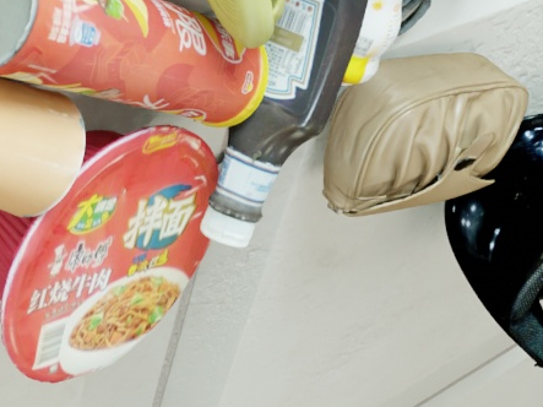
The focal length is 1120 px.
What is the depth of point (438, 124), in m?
0.943
